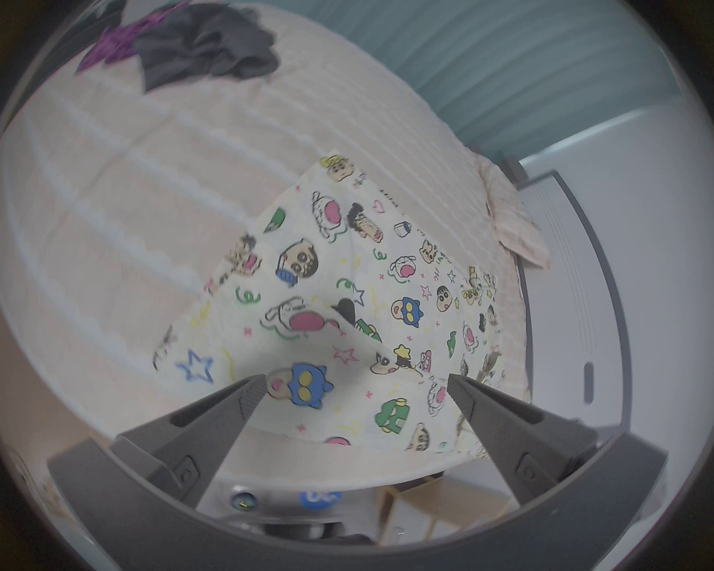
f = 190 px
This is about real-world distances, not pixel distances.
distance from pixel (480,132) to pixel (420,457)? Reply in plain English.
Around 1797mm.
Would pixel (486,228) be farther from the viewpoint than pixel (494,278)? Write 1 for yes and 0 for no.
1
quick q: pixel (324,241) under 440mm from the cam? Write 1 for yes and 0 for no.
1
